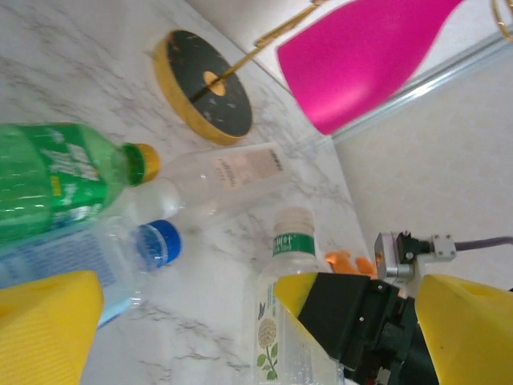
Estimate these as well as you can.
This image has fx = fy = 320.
If one sentence says the green yellow-capped bottle at (56,176) is not left of centre and another says the green yellow-capped bottle at (56,176) is not right of centre, which sentence is wrong, the first or the second?
A: the first
B: the second
A
Looking at this photo directly, which side of the picture is the blue-capped bottle at (120,257) on, right or left?
A: right
B: left
B
